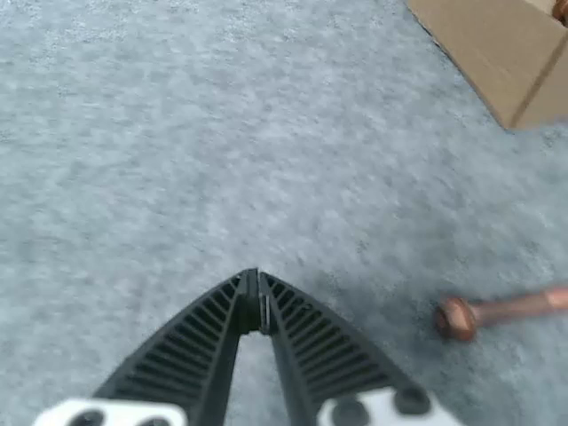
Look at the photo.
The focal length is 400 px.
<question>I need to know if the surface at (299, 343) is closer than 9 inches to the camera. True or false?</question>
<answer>True.</answer>
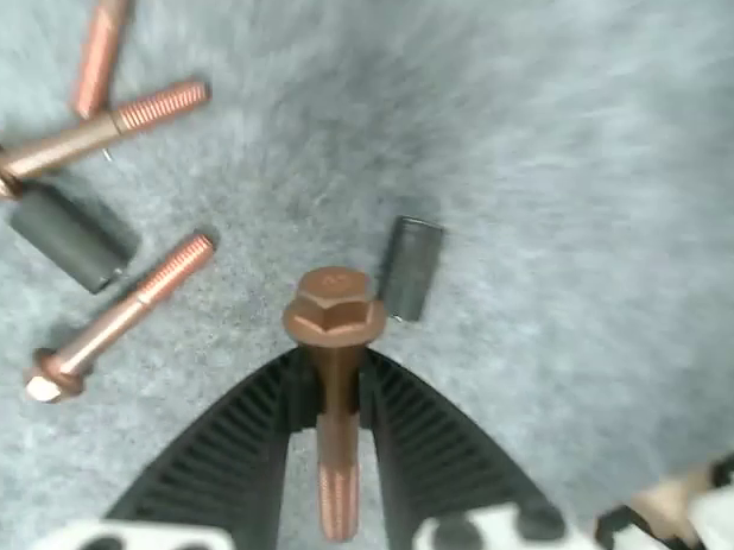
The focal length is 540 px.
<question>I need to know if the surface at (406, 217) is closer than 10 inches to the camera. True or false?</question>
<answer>True.</answer>
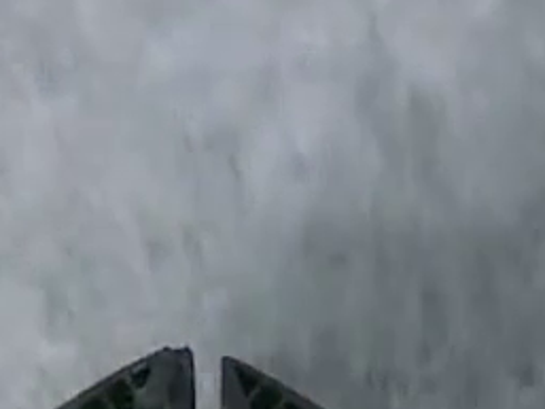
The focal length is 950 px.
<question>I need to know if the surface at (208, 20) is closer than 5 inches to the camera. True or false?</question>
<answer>False.</answer>
